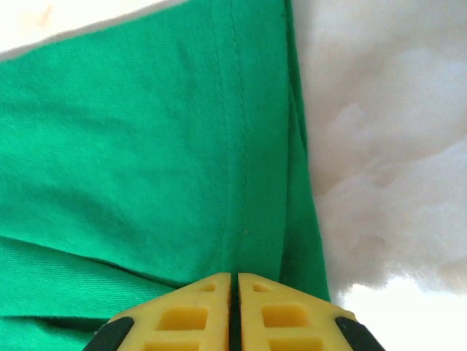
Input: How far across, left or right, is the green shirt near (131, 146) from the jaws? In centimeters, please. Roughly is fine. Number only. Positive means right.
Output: -4
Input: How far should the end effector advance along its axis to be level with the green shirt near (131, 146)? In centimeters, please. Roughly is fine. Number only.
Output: 3
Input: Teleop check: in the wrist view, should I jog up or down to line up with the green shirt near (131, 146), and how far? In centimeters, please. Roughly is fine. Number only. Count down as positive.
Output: -4
